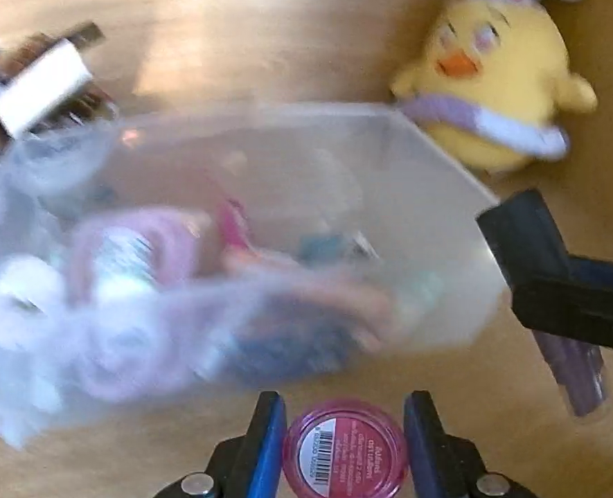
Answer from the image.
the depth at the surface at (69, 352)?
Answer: 5.2 inches
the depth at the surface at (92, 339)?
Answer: 5.1 inches
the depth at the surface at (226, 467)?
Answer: 3.4 inches
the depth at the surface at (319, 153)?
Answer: 11.6 inches
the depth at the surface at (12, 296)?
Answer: 5.8 inches
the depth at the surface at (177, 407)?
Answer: 7.1 inches
